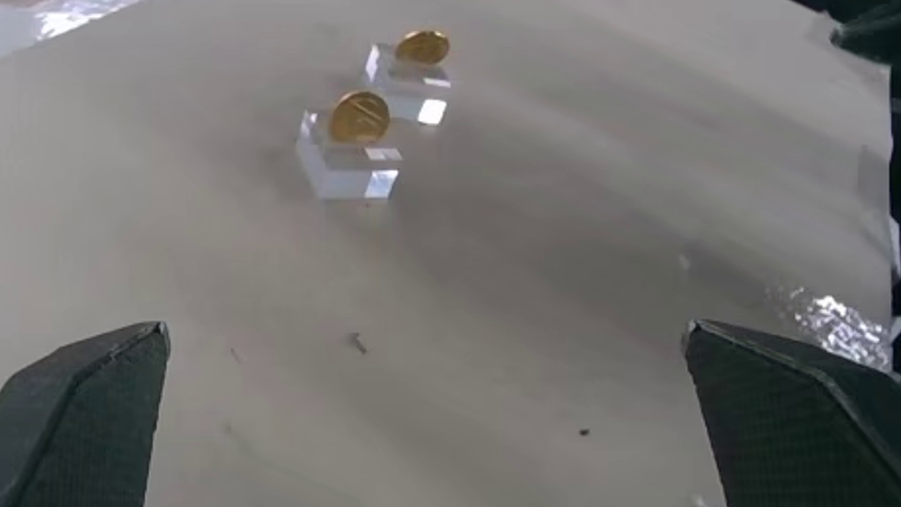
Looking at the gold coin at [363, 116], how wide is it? Roughly 2.0 cm.
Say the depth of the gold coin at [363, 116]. About 26.9 cm from the camera.
